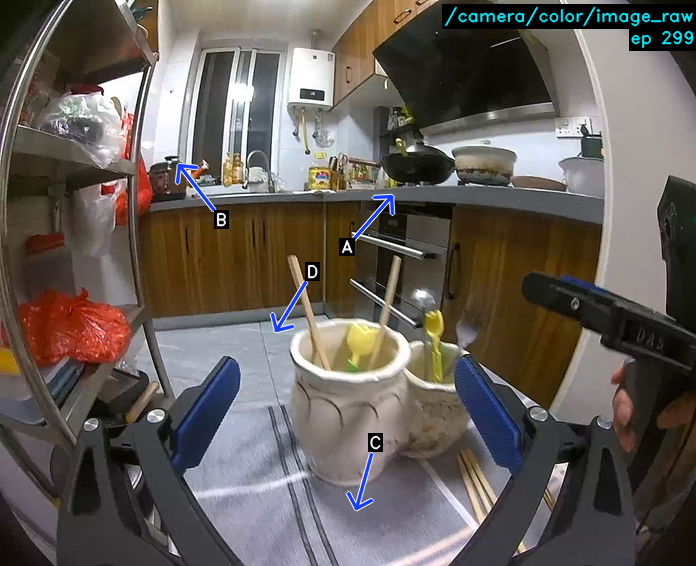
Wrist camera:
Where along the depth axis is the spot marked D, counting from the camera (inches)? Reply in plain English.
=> Estimated at 60.6 inches.
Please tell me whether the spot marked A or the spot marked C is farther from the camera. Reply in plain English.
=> The spot marked A is deeper.
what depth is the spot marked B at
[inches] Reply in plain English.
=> 50.9 inches.
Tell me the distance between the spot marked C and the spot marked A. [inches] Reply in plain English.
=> ~33.2 inches
